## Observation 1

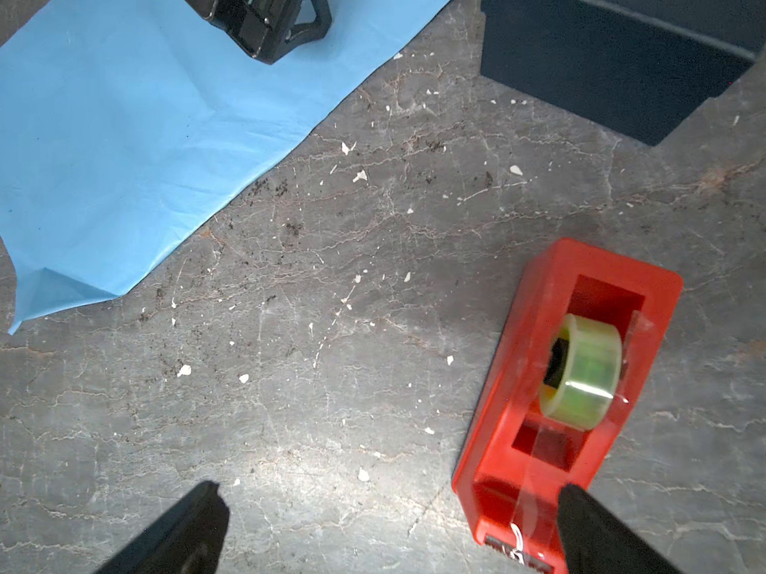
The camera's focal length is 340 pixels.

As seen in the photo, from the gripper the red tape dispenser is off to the right.
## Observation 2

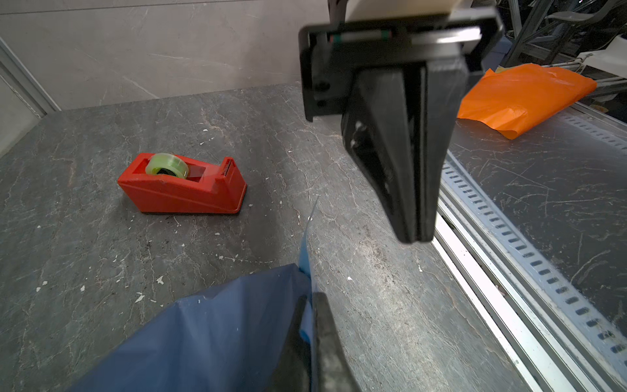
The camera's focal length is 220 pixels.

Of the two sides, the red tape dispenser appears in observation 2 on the left.
